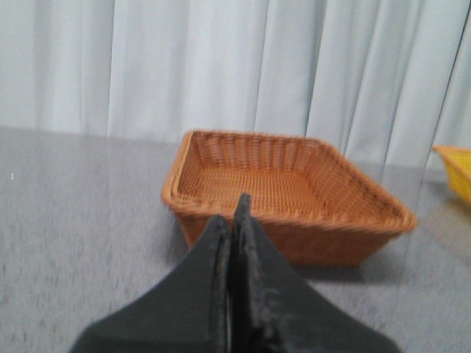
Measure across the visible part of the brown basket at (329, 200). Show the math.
Real size ≈ 24.2 cm
Edges: (167, 177), (416, 221)
Size in the image = √((416 − 167)² + (221 − 177)²) = 253 px
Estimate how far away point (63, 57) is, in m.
0.738
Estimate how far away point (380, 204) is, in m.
0.388
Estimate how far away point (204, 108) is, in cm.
78.1
